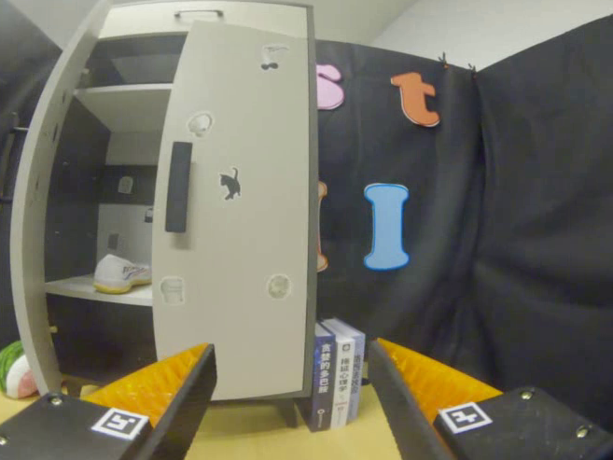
Hey, which is nearer the camera, point (x=74, y=184) or point (x=424, y=49)?
point (x=74, y=184)
For this image, determine the depth of point (x=479, y=57). Use centimetres. Round it.
104 cm
Point (x=310, y=243) is how far from the camera? Use centimetres. Round it.
51 cm
Estimate, in the real 3D scene, the distance from point (x=310, y=243) to point (x=424, y=49). Use centimetres. Round it.
173 cm
Tell me the distance from the camera to point (x=434, y=271). Use centimetres. Round it.
97 cm
Need depth of point (x=70, y=391) from the camera. Use centimetres. Round it.
38 cm
What's the camera's distance to point (x=324, y=370)? Use centimetres. Round it.
52 cm
